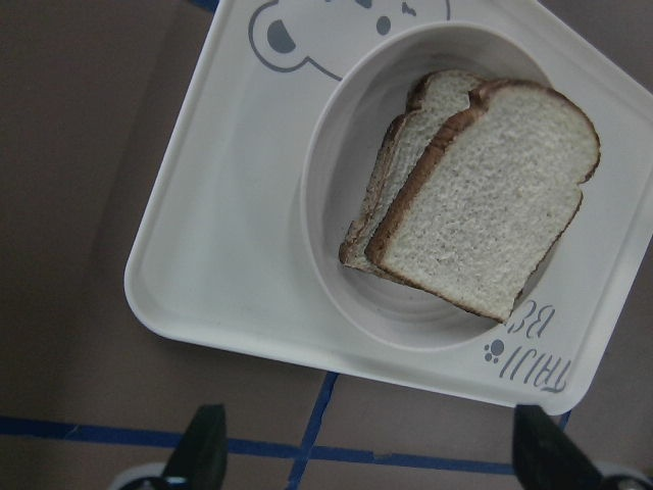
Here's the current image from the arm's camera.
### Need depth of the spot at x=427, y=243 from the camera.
Approximately 0.269 metres.

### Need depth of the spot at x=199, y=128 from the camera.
Approximately 0.242 metres.

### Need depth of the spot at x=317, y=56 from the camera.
Approximately 0.259 metres.

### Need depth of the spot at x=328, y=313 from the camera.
Approximately 0.296 metres.

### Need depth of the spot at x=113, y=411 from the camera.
Approximately 0.257 metres.

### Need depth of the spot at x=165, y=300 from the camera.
Approximately 0.253 metres.

